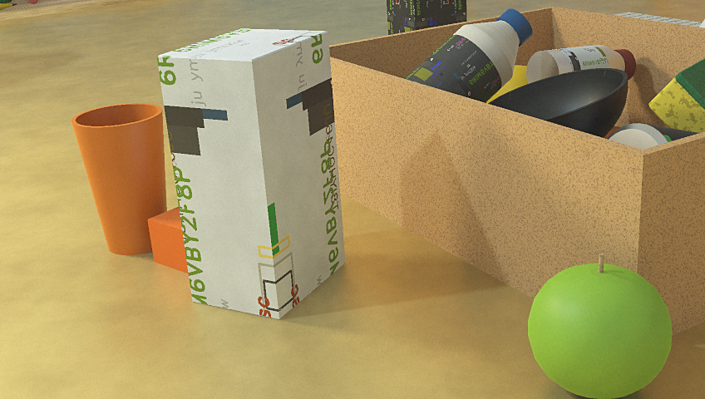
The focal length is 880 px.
### camera to the box @ <255, 166> distance pls
(A) 0.536 metres
(B) 0.973 metres
(A)

### camera to the cup @ <125, 170> distance pls
(A) 0.333 metres
(B) 0.654 metres
(C) 1.284 metres
(B)

### camera to the surface at <367, 179> distance pls
(A) 0.736 metres
(B) 1.633 metres
(C) 0.494 metres
(D) 1.096 metres
(A)

### camera to the surface at <649, 213> distance pls
(A) 0.318 metres
(B) 0.211 metres
(C) 0.479 metres
(C)

